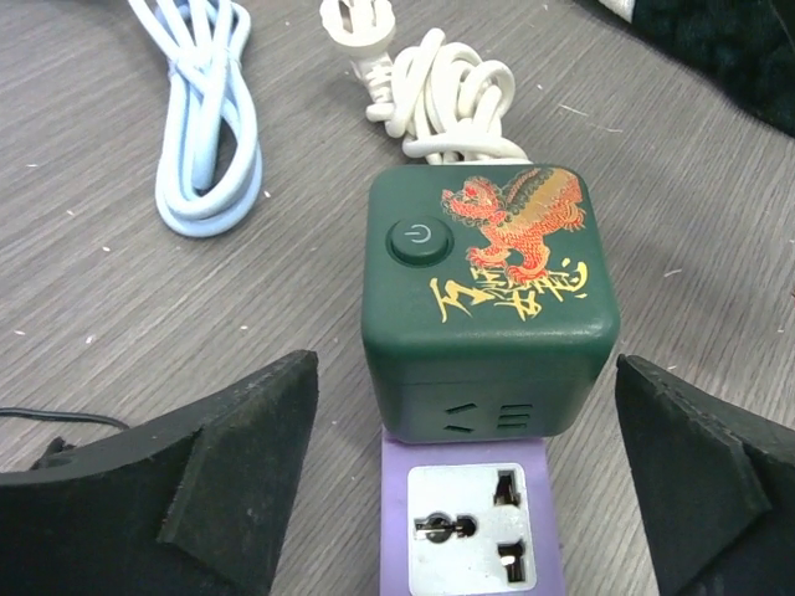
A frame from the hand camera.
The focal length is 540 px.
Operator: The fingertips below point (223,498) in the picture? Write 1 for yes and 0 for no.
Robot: 0
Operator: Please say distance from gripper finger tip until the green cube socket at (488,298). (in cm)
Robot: 4.0 cm
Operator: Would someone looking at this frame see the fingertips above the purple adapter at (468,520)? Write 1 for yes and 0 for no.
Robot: 1
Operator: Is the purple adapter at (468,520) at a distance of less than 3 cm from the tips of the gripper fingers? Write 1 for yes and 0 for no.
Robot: 0
